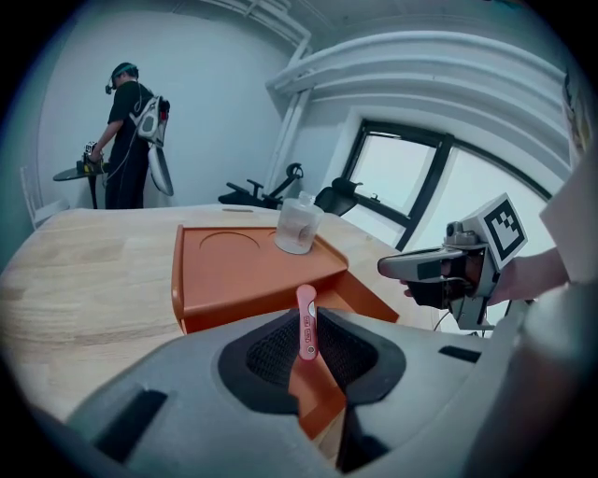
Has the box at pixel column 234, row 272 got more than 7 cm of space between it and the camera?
yes
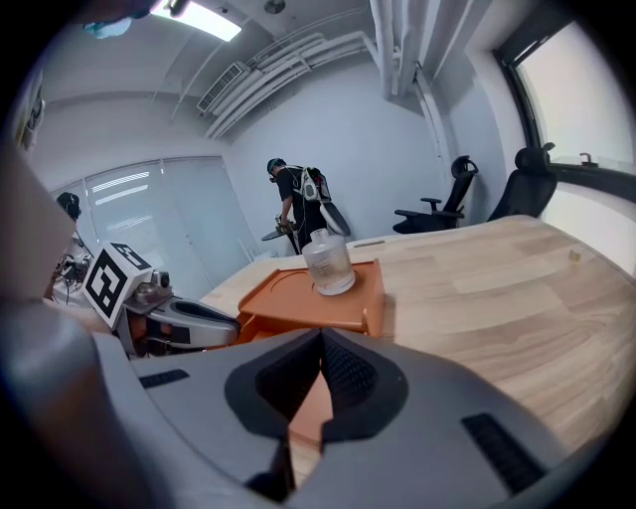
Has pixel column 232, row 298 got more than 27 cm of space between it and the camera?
yes
